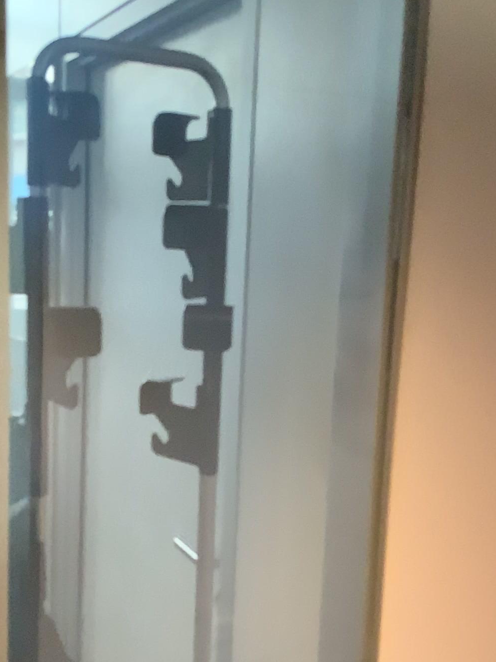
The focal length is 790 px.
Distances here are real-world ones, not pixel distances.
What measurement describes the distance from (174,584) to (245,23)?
45.8 inches

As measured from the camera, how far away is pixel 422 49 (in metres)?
0.89

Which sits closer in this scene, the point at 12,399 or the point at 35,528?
the point at 12,399

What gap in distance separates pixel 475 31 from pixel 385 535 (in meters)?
0.60

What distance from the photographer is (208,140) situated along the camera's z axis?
1.45 metres

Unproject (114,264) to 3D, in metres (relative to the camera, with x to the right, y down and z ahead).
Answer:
(-0.29, -0.14, 1.72)

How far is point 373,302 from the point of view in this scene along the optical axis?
0.93m

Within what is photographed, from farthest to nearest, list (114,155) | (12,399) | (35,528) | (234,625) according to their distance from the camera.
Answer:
(114,155), (234,625), (35,528), (12,399)

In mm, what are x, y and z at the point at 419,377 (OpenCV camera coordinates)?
(203, 55, 949)

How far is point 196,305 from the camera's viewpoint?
1.42 m

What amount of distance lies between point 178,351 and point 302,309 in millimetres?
517

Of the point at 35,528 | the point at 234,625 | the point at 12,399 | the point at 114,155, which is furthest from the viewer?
the point at 114,155

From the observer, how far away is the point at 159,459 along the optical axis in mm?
1791

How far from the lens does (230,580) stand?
1408mm

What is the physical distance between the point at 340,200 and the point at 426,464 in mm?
346

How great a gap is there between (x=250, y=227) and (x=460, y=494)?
535mm

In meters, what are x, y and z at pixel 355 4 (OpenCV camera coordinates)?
(0.13, -0.41, 1.01)

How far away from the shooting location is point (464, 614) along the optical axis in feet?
3.41

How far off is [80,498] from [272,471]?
2.82 ft

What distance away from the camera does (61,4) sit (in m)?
2.00

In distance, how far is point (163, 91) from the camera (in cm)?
172

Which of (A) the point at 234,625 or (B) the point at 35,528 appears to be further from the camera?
(A) the point at 234,625
